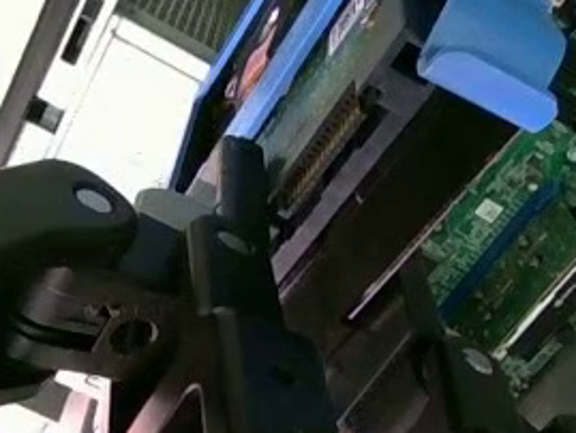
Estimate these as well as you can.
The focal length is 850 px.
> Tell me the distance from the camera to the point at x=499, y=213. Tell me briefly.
I'd estimate 50.1 cm.
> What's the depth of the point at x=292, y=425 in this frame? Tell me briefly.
Roughly 8.4 cm from the viewpoint.
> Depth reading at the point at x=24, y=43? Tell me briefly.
Close to 29.6 cm.
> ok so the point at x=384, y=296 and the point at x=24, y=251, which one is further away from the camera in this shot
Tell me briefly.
The point at x=384, y=296 is the farther one.
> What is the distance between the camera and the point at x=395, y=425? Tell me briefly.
Its depth is about 12.4 cm.
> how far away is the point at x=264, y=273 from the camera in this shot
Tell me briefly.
The camera is 11.2 cm from the point at x=264, y=273.
